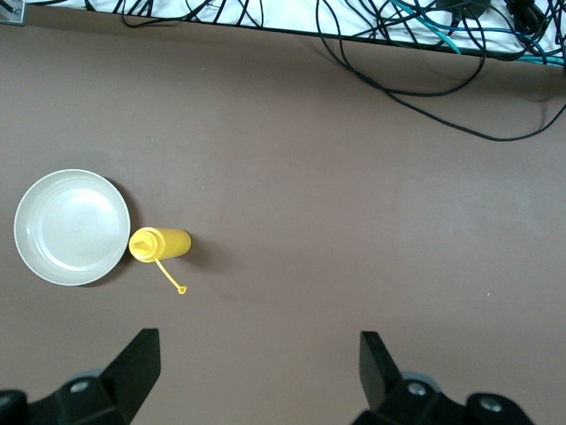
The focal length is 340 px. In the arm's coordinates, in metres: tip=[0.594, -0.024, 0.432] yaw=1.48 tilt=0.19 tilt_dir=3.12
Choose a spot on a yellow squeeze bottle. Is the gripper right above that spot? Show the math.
Yellow squeeze bottle: pixel (152, 243)
Spot straight below the gripper: (281, 266)
Gap right in the image: about -0.166 m
Gap up in the image: about 0.044 m
Image right, in the arm's axes = (cos(yaw), sin(yaw)) = (cos(1.48), sin(1.48)) = (0.091, 0.996)
Image up, in the arm's axes = (-sin(yaw), cos(yaw)) = (-0.996, 0.091)
Move = gap right * image right + gap up * image up = -0.166 * (0.091, 0.996) + 0.044 * (-0.996, 0.091) = (-0.059, -0.161) m
New position = tip + move = (0.594, -0.024) + (-0.059, -0.161) = (0.535, -0.185) m
Distance to move = sqrt((-0.059)^2 + (-0.161)^2) = 0.171 m
Lined up (within 0.02 m)? 0.171 >= 0.02, so no
